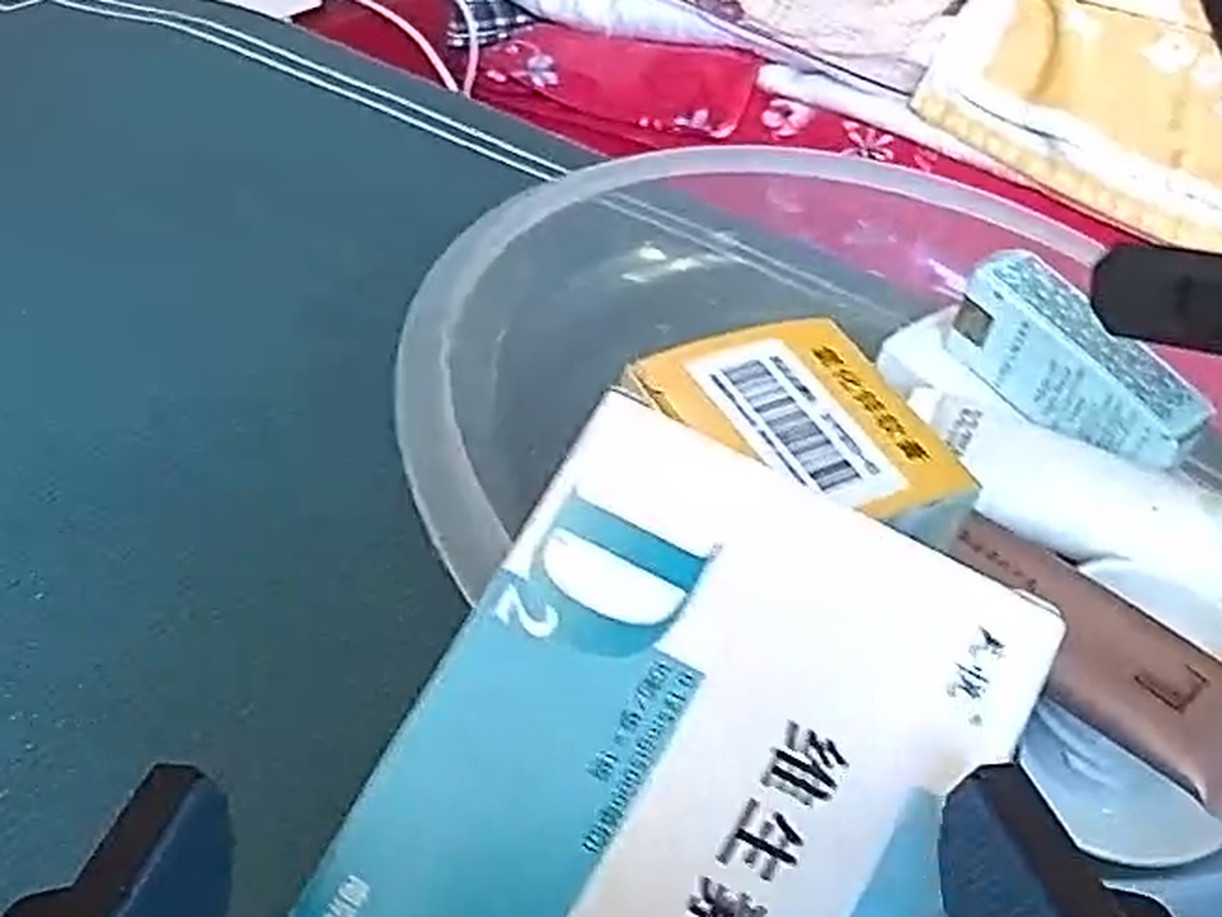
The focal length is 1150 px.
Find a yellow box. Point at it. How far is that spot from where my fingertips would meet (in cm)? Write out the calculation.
Where the fingertips would meet: pixel (567, 780), depth: about 13.1 cm
Yellow box: pixel (787, 392), depth: about 17.9 cm
Ahead = object depth - fingertip depth = 17.9 - 13.1 = 4.8 cm
Right of the fingertips: about 3.5 cm
Down from the fingertips: about -4.9 cm
Straight-line distance = sqrt(ahead^2 + right^2 + down^2) = sqrt(4.8^2 + 3.5^2 + (-4.9)^2) = 7.7 cm
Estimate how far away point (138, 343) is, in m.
0.26
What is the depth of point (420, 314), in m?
0.22
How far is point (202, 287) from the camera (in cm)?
27.8
